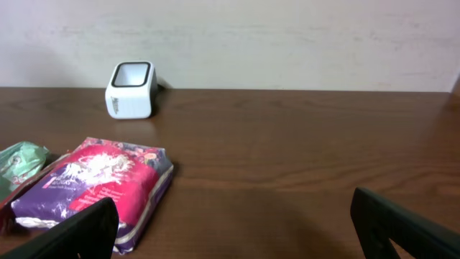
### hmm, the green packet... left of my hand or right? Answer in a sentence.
To center on the green packet, the arm must translate left.

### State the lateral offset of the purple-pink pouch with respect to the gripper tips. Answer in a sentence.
Centering the tool tip on the purple-pink pouch calls for a sideways translation of 0.122m left.

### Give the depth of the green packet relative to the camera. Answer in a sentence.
The green packet is at a depth of 0.312m.

